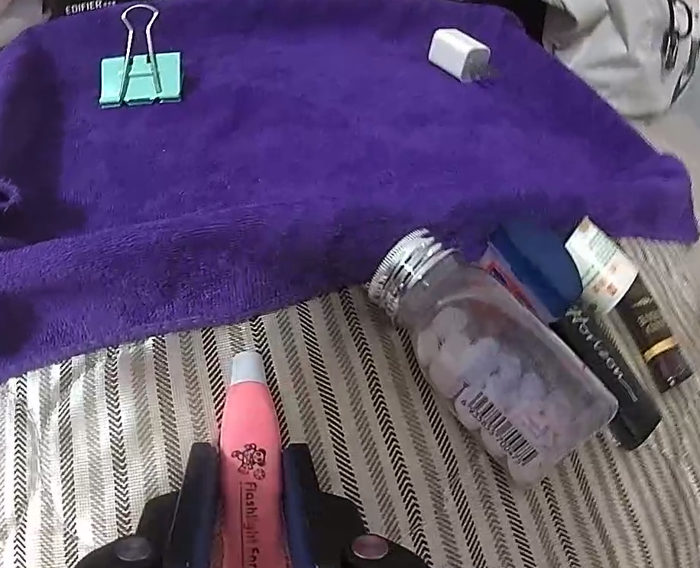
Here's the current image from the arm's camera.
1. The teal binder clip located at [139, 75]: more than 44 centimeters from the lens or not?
no
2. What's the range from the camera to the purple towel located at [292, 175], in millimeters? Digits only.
191
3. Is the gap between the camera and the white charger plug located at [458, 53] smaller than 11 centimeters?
no
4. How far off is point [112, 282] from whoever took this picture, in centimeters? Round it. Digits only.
12
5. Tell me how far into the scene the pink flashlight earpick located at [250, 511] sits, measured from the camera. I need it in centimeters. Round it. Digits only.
10
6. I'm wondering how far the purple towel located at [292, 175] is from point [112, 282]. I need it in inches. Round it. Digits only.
4
